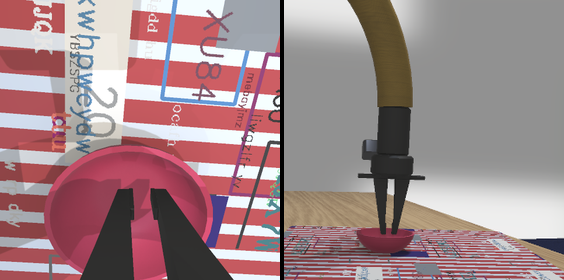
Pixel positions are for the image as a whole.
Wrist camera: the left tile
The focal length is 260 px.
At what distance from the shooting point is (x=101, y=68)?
13.2 centimetres

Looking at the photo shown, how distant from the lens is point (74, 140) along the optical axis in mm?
145

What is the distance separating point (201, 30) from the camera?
128mm

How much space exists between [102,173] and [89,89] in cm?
4.9

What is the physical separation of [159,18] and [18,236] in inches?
6.17

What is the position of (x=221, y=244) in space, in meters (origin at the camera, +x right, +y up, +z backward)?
(0.055, -0.071, -0.179)

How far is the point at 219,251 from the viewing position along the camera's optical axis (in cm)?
18.1

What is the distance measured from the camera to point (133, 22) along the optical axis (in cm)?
12.5

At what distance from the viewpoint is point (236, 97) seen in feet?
0.465

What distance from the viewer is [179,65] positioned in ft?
0.439

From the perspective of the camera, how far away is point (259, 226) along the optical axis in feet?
0.573

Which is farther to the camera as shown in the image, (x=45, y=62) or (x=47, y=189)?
(x=47, y=189)

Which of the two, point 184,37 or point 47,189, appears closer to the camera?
point 184,37

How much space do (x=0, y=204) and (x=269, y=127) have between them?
167 millimetres

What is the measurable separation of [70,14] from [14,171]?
9.3cm

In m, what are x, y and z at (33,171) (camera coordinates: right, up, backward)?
(-0.063, -0.019, -0.150)
